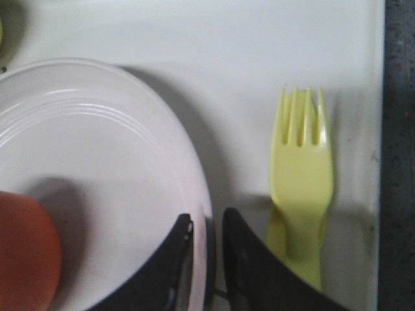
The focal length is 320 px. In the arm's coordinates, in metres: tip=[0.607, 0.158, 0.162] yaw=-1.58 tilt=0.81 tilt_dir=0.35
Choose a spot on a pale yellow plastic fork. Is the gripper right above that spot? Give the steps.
Pale yellow plastic fork: at (299, 188)
Going straight down, the gripper lands at: (213, 235)
Offset right in the picture ≈ 0.031 m
Offset up in the picture ≈ 0.018 m
Picture right, in the arm's axes = (cos(yaw), sin(yaw)) = (cos(-1.58), sin(-1.58)) = (-0.009, -1.000)
Picture up, in the arm's axes = (-sin(yaw), cos(yaw)) = (1.000, -0.009)
Move = offset right * picture right + offset up * picture up = 0.031 * (-0.009, -1.000) + 0.018 * (1.000, -0.009) = (0.018, -0.031) m
Goal = tip + move = (0.607, 0.158) + (0.018, -0.031) = (0.625, 0.127) m
Distance to move = sqrt(0.018^2 + (-0.031)^2) = 0.036 m
Lined up (within 0.02 m)? 0.036 >= 0.02, so no
